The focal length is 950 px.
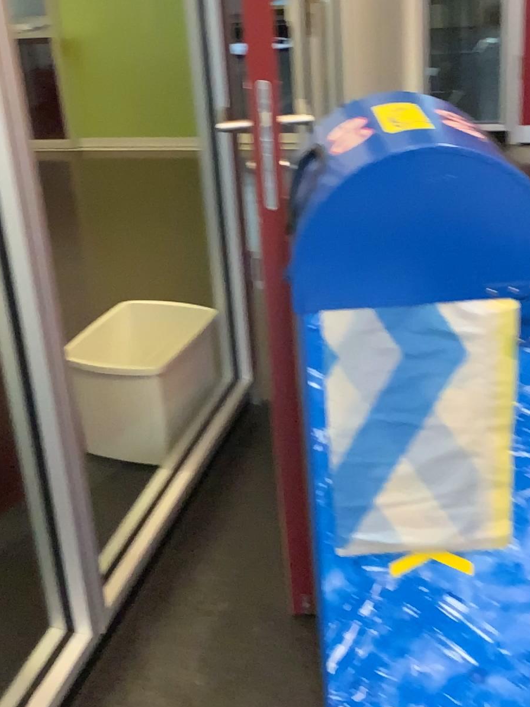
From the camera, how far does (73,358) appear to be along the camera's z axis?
8.06ft

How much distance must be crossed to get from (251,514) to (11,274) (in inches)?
40.9

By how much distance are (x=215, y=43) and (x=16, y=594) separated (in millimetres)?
1421

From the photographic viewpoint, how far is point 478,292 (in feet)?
4.41

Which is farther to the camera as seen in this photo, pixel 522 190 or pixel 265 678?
pixel 265 678

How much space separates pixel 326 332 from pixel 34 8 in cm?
117

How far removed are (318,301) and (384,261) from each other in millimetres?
110

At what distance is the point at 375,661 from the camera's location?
5.43 ft

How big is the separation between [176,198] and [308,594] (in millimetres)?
1178

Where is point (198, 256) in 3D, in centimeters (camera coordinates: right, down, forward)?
(-19, -27, 266)

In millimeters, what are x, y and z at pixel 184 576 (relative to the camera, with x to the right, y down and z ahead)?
(-182, 500, 2178)

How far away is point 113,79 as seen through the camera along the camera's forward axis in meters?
2.26

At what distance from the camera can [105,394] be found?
250cm

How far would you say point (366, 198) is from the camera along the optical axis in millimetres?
1290

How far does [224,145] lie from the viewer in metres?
2.50

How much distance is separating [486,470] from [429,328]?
0.25 meters

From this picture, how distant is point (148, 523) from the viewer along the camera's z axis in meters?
2.17

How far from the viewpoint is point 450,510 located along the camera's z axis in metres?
1.51

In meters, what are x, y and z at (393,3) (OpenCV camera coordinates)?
(0.59, -1.60, 4.26)
